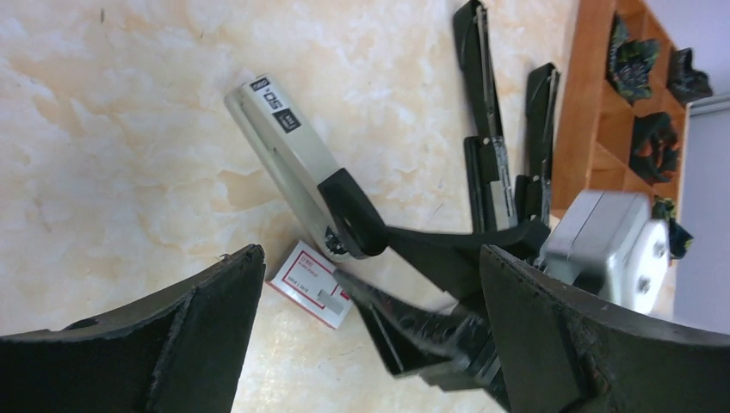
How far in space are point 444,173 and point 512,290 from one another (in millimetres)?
265

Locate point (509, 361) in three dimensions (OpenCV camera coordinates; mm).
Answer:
(44, 50, 118)

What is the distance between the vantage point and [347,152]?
0.313 metres

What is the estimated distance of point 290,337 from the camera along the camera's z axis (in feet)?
0.922

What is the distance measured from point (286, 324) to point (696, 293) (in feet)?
2.661

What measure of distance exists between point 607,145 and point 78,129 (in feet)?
1.899

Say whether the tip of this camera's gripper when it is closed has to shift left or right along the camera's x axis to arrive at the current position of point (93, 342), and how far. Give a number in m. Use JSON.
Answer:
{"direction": "left", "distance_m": 0.043}

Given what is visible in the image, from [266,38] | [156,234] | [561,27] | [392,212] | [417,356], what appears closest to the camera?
[417,356]

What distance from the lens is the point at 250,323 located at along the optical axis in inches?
5.21

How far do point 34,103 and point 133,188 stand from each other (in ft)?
0.216

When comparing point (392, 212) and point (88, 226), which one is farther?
point (392, 212)

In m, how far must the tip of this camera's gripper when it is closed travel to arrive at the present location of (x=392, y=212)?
0.189

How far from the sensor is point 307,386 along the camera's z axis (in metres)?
0.287

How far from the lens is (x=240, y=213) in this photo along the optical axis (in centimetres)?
26.5

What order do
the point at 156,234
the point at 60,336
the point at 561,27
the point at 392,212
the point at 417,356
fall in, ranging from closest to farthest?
the point at 60,336
the point at 417,356
the point at 156,234
the point at 392,212
the point at 561,27

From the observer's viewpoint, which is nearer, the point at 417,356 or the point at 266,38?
the point at 417,356

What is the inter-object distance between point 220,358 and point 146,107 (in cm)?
19.6

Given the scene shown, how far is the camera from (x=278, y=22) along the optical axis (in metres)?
0.284

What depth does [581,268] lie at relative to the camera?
0.125 m

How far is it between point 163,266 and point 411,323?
162mm

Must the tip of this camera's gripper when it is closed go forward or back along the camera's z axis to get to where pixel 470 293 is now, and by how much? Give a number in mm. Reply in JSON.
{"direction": "forward", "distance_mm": 104}

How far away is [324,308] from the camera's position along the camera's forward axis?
0.285 meters

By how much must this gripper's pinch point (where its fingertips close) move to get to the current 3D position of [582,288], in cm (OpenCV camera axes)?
(7.1, 0.8, -2.5)

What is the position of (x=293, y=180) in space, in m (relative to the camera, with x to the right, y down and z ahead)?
(-0.056, -0.019, 0.269)

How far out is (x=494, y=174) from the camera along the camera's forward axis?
372 mm

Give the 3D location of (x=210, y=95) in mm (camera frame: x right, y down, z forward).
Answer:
(-111, -77, 256)
